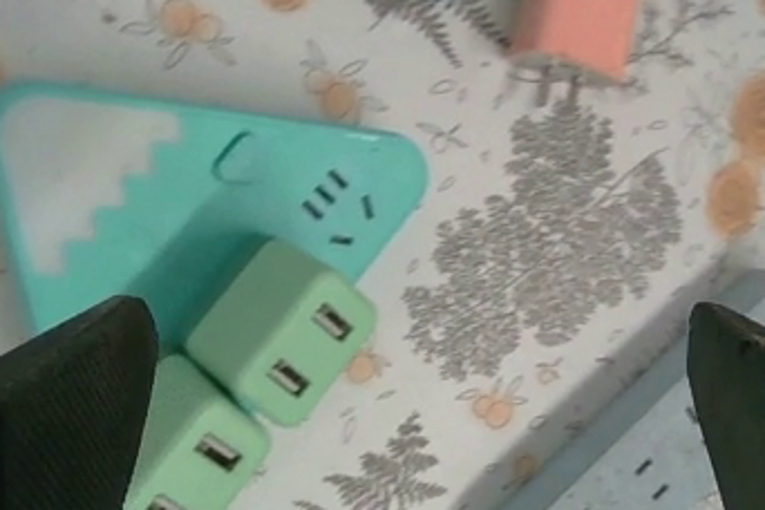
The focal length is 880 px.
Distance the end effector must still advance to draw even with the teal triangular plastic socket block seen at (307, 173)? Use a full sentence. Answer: The gripper's remaining advance to be level with the teal triangular plastic socket block seen at (307, 173) is 3.9 inches.
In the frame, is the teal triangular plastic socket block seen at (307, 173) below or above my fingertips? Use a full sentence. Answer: The teal triangular plastic socket block seen at (307, 173) appears above the fingertips in the frame.
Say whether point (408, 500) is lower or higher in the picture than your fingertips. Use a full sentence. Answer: In the picture, point (408, 500) appears lower than the fingertips.
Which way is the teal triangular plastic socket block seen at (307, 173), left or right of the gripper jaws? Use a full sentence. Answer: With respect to the fingers, the teal triangular plastic socket block seen at (307, 173) is located on the left.
